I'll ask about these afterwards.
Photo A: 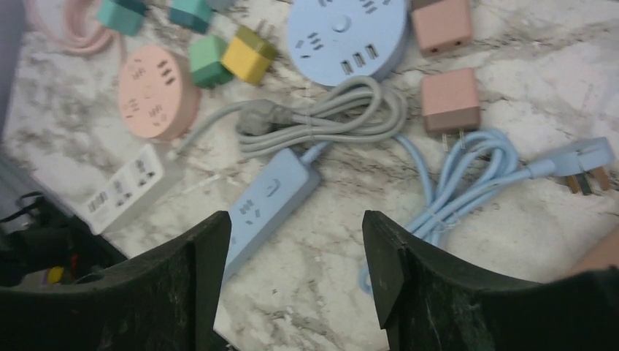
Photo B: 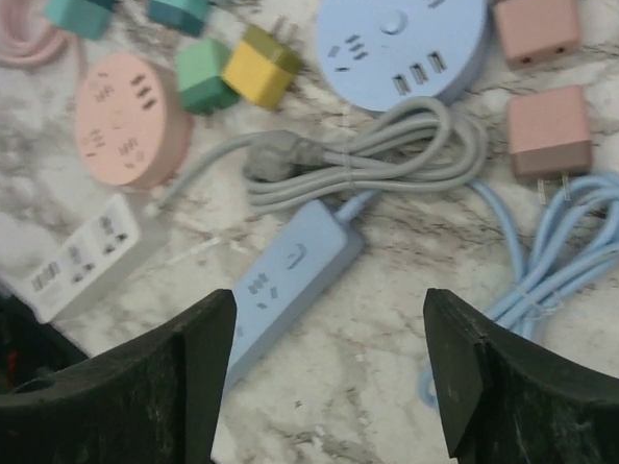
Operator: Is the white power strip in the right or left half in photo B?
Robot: Left.
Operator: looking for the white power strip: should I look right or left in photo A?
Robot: Left.
